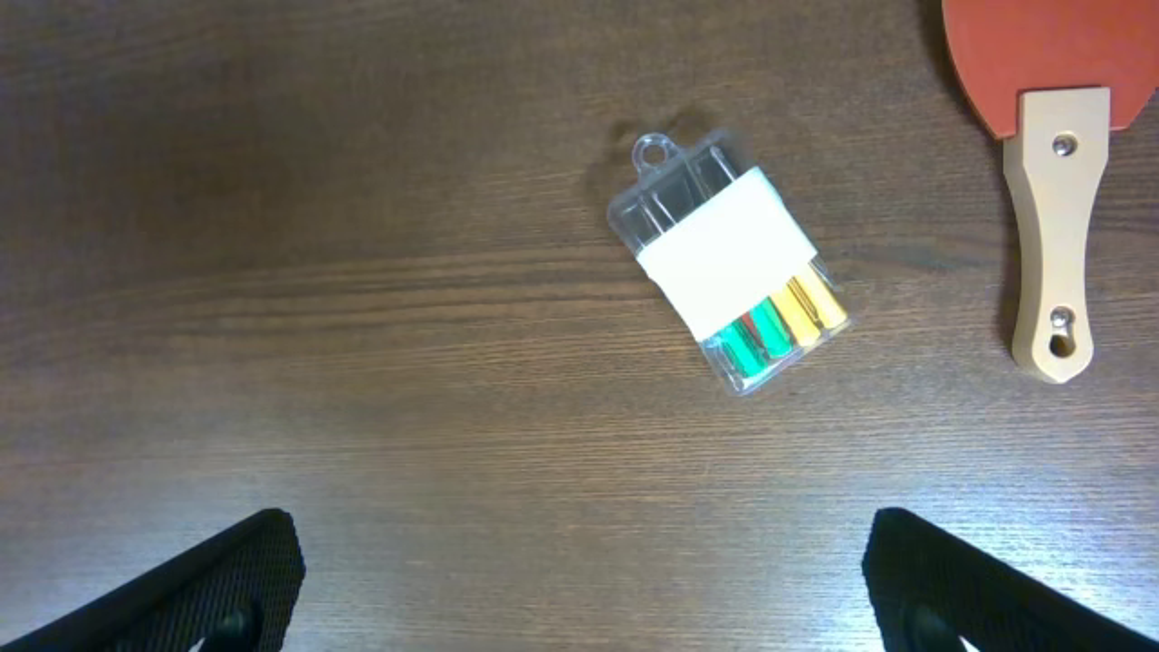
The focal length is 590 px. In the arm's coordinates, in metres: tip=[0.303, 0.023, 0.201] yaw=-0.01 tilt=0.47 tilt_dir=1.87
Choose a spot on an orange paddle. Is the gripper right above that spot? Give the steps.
Orange paddle: at (1056, 57)
Going straight down, the gripper lands at: (638, 398)
Error right in the picture ≈ 0.187 m
Error up in the picture ≈ 0.158 m
Picture right, in the arm's axes = (cos(yaw), sin(yaw)) = (cos(-0.01), sin(-0.01)) = (1.000, -0.010)
Picture up, in the arm's axes = (-sin(yaw), cos(yaw)) = (0.010, 1.000)
Move = error right × picture right + error up × picture up = 0.187 × (1.000, -0.010) + 0.158 × (0.010, 1.000) = (0.189, 0.156) m
Goal = tip + move = (0.303, 0.023) + (0.189, 0.156) = (0.492, 0.179) m
Distance to move = √(0.189² + 0.156²) = 0.245 m
Lined up (within 0.02 m)? 0.245 ≥ 0.02, so no
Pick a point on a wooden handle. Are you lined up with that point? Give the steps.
Wooden handle: at (1056, 151)
Going straight down, the gripper lands at: (638, 398)
Error right in the picture ≈ 0.188 m
Error up in the picture ≈ 0.116 m
Picture right, in the arm's axes = (cos(yaw), sin(yaw)) = (cos(-0.01), sin(-0.01)) = (1.000, -0.010)
Picture up, in the arm's axes = (-sin(yaw), cos(yaw)) = (0.010, 1.000)
Move = error right × picture right + error up × picture up = 0.188 × (1.000, -0.010) + 0.116 × (0.010, 1.000) = (0.189, 0.114) m
Goal = tip + move = (0.303, 0.023) + (0.189, 0.114) = (0.492, 0.137) m
Distance to move = √(0.189² + 0.114²) = 0.221 m
Lined up (within 0.02 m)? 0.221 ≥ 0.02, so no
